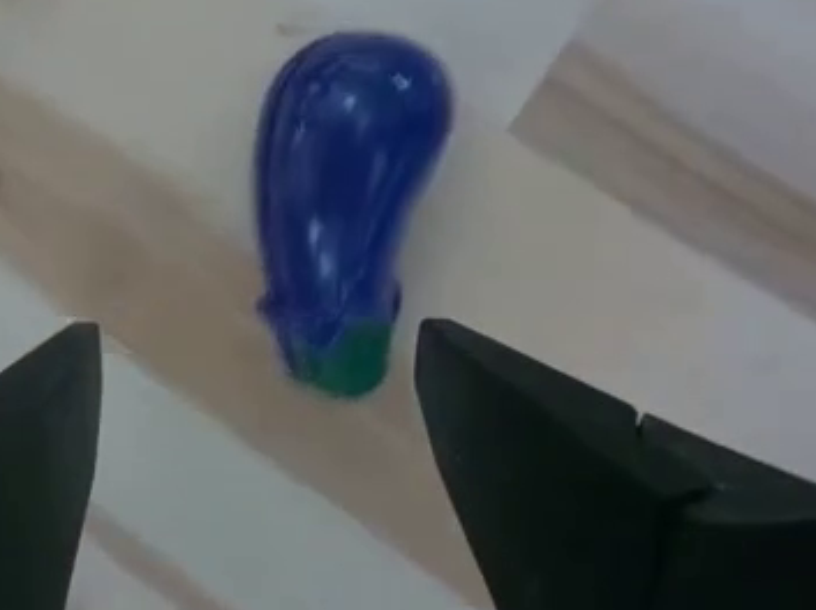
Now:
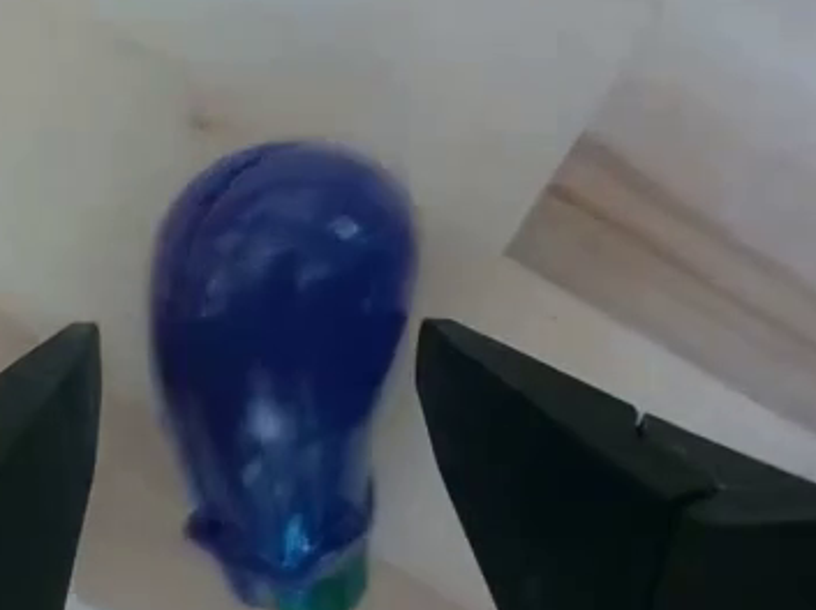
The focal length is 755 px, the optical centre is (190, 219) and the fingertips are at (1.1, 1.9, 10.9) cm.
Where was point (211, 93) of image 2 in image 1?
[303, 8]
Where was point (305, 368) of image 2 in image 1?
[357, 189]
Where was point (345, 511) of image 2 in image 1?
[374, 296]
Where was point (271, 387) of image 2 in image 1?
[332, 202]
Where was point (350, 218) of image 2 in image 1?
[403, 78]
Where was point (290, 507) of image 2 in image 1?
[333, 271]
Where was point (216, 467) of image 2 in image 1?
[285, 259]
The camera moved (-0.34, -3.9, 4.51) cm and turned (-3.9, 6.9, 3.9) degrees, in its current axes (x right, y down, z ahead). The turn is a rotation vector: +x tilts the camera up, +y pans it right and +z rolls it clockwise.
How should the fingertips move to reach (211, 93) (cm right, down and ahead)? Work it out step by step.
In image 1: (303, 8)
Lens distortion: small
With the camera's turn undone = (303, 8) rotated by (3.9, -6.9, -3.9) degrees = (196, -50)
Parallax in y = -50 − 93 = -143 px
Pixels from centre = -50 − 219 = -269 px
Depth = (focal length × move down − pixels from centre × move ahead) ÷ parallax = (755 × (-3.9) − (-269) × 4.51) ÷ (-143) = (-2944.5 − (-1213.19)) ÷ (-143) = -1731.31 ÷ (-143) = 12.1 cm
Right of the camera = (x − centre x) × depth ÷ focal length = (211 − 190) × 12.1 ÷ 755 = 0.3 cm
Down from the camera = (y − centre y) × depth ÷ focal length = (93 − 219) × 12.1 ÷ 755 = -2.0 cm
From the fingertips = (right, down, depth) − fingertips = (0.3, -2.0, 12.1) − (1.1, 1.9, 10.9) = (-0.8, -3.9, 1.2) cm
Is that point where the fingertips would close? no
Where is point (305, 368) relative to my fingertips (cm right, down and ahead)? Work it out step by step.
In image 1: (357, 189)
Lens distortion: small
With the camera's turn undone = (357, 189) rotated by (3.9, -6.9, -3.9) degrees = (260, 130)
Parallax in y = 130 − 368 = -238 px
Pixels from centre = 130 − 219 = -89 px
Depth = (focal length × move down − pixels from centre × move ahead) ÷ parallax = (755 × (-3.9) − (-89) × 4.51) ÷ (-238) = (-2944.5 − (-401.39)) ÷ (-238) = -2543.11 ÷ (-238) = 10.7 cm
Right of the camera = (x − centre x) × depth ÷ focal length = (305 − 190) × 10.7 ÷ 755 = 1.6 cm
Down from the camera = (y − centre y) × depth ÷ focal length = (368 − 219) × 10.7 ÷ 755 = 2.1 cm
From the fingertips = (right, down, depth) − fingertips = (1.6, 2.1, 10.7) − (1.1, 1.9, 10.9) = (0.5, 0.2, -0.2) cm
Is that point where the fingertips would close? yes
